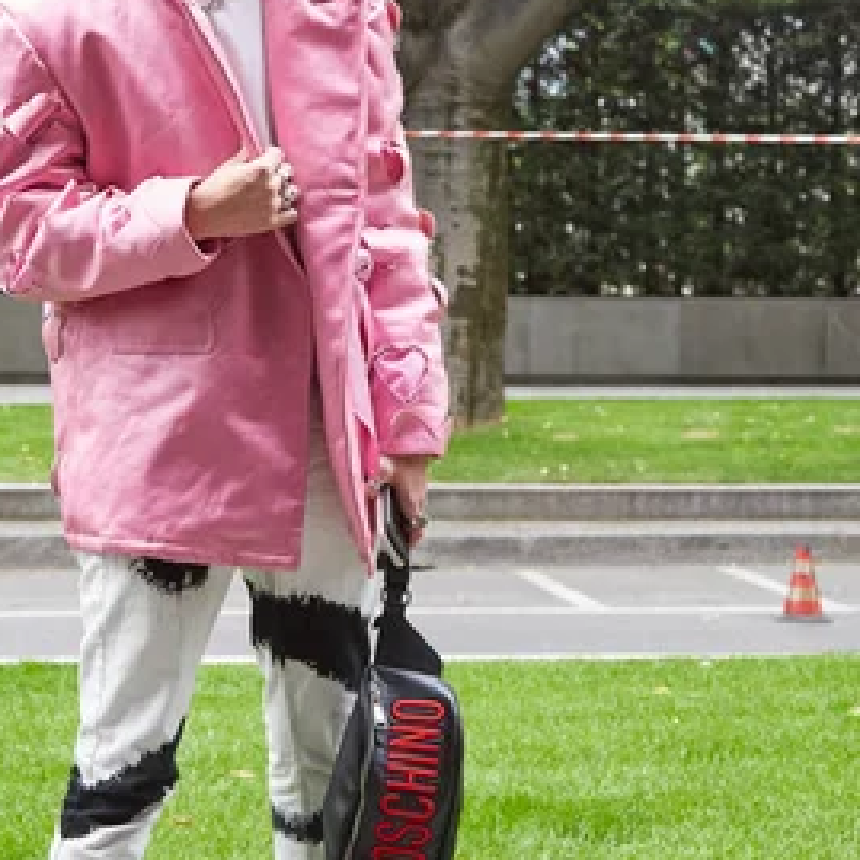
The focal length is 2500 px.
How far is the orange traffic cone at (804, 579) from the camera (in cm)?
928.9
